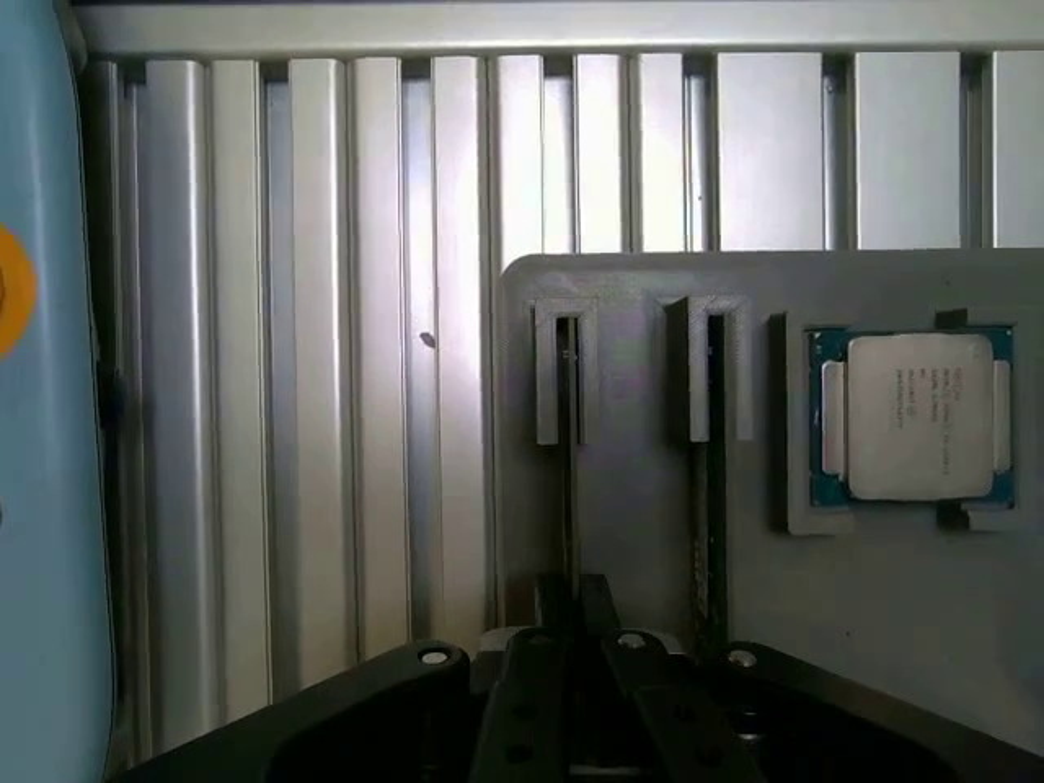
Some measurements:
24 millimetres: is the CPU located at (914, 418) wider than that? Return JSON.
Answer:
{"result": true}
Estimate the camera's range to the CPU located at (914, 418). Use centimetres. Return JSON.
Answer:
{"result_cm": 16.1}
